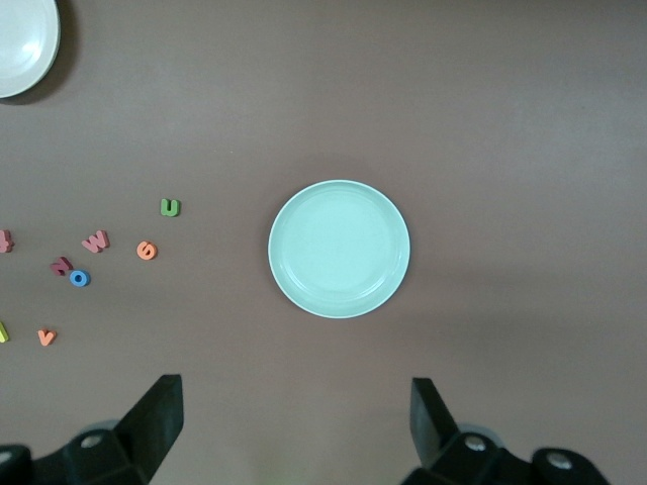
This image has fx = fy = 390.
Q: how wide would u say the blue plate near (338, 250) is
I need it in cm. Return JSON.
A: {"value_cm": 19.9}
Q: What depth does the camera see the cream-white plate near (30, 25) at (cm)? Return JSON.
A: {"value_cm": 51.0}
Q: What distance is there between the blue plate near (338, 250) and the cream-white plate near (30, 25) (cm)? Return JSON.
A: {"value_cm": 50.4}
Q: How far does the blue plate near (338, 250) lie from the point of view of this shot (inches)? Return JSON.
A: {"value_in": 22.4}
